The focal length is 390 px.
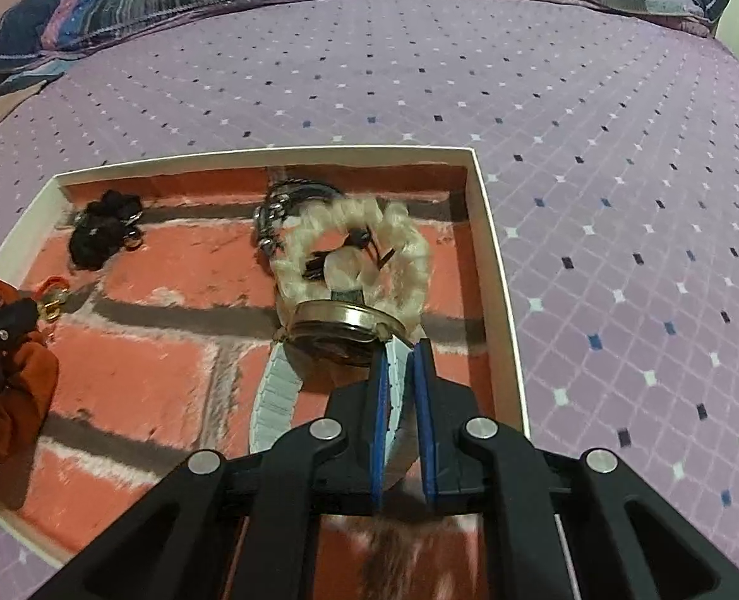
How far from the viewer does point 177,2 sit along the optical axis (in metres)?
0.619

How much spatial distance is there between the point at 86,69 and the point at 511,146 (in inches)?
32.78

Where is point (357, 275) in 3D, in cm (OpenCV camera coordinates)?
(-0.4, -0.9, 14.5)

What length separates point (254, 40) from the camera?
0.482 m

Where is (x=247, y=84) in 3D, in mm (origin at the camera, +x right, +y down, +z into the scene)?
(-136, -227, 360)

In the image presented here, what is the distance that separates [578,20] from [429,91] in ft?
1.782

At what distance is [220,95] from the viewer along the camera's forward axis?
13.84 inches

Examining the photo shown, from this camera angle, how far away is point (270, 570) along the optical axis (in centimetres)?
4.5

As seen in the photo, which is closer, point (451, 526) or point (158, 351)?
point (451, 526)

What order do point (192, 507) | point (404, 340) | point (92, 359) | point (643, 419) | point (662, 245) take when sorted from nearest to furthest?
point (192, 507), point (404, 340), point (643, 419), point (92, 359), point (662, 245)

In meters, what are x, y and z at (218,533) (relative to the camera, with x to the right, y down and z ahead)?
(-0.027, 0.041, 0.056)

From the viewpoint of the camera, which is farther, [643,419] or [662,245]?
[662,245]

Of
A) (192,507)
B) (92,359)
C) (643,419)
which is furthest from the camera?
(92,359)

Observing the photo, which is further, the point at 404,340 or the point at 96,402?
the point at 96,402

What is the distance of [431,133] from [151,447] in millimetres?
278

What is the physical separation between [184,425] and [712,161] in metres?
0.475

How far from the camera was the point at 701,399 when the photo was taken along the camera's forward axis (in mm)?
142

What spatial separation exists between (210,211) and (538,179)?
225mm

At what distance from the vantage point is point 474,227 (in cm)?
20.7

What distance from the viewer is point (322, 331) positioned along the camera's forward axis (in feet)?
0.409

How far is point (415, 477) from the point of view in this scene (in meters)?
0.141

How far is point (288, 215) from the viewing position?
21.7 centimetres
